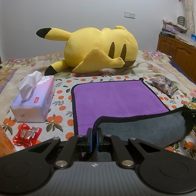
Tell me the distance from the camera to the red candy wrapper at column 26, row 133.
A. 6 centimetres
B. 11 centimetres
C. 20 centimetres
D. 4 centimetres
Answer: C.
Which sits closer to the camera, the towel at column 116, row 99 or point column 170, row 144, in this frame?
A. point column 170, row 144
B. the towel at column 116, row 99
Answer: A.
What distance is the tissue box at column 36, row 99 from the camera at?
A. 24 centimetres
B. 16 centimetres
C. 11 centimetres
Answer: A.
How far does the camera sit from point column 166, row 67?
A. 72 centimetres
B. 152 centimetres
C. 105 centimetres
Answer: A.
which is deeper point column 44, row 124 or the orange-print cloth at column 62, row 103
A. the orange-print cloth at column 62, row 103
B. point column 44, row 124
Answer: A.
how far between the red candy wrapper at column 26, row 133 and the tissue box at column 36, row 99
A. 9 centimetres
B. 4 centimetres
Answer: A.
